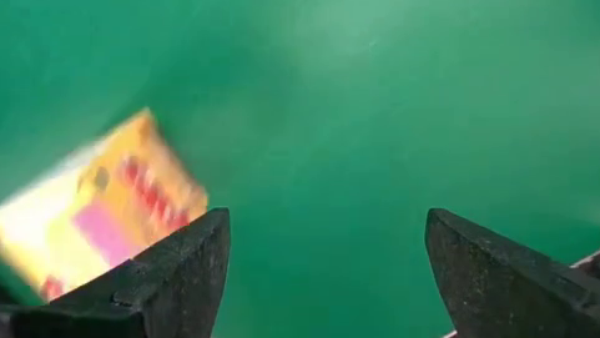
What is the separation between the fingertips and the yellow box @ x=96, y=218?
3.5 inches

